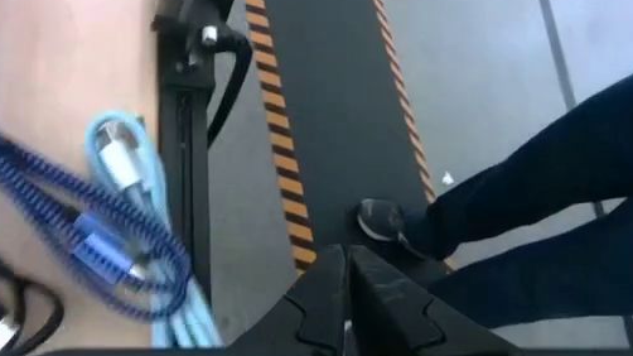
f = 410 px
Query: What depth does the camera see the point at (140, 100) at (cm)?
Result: 20.8 cm
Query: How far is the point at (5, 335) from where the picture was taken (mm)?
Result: 154 mm
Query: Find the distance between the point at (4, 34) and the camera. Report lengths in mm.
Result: 186 mm
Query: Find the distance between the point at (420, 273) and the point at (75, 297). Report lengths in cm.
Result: 81.4 cm
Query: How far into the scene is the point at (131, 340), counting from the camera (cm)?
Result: 17.5 cm
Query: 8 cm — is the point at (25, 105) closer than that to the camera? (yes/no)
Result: no
